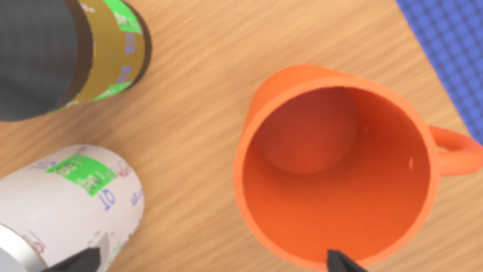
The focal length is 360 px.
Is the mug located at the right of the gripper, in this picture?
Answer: yes
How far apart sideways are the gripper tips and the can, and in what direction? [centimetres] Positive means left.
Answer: +7.8
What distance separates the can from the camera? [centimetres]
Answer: 13.5
